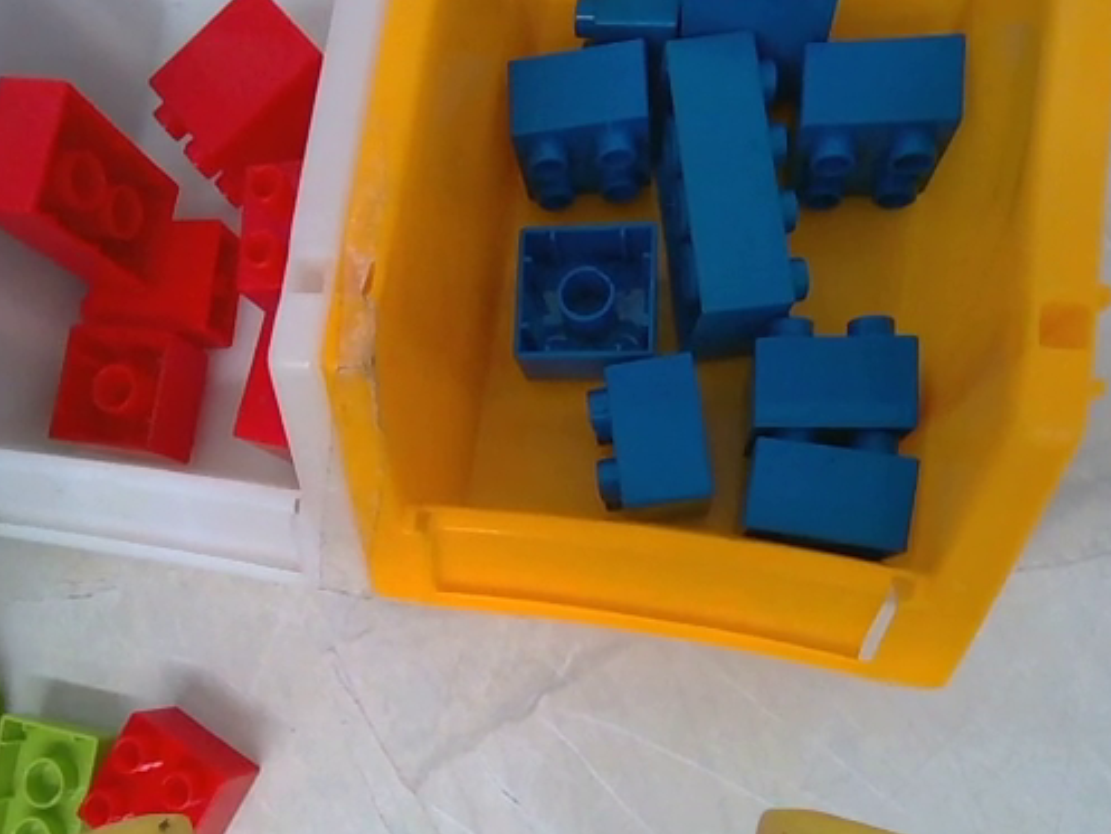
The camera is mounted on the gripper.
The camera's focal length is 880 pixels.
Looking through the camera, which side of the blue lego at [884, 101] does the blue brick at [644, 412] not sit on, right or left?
right
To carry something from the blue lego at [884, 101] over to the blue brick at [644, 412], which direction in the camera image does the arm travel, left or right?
left
